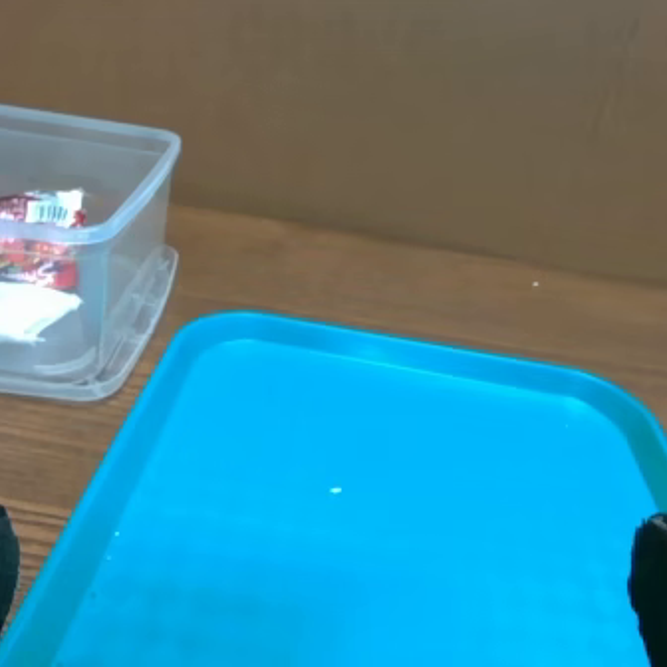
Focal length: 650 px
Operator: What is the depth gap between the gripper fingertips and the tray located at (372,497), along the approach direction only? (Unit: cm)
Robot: 18 cm
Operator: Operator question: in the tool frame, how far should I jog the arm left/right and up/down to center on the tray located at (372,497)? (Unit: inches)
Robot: 1 in right, then 6 in down
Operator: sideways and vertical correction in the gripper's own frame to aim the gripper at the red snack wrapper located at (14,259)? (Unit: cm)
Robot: 16 cm left, then 4 cm down
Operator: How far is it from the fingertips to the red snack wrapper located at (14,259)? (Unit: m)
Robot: 0.28 m
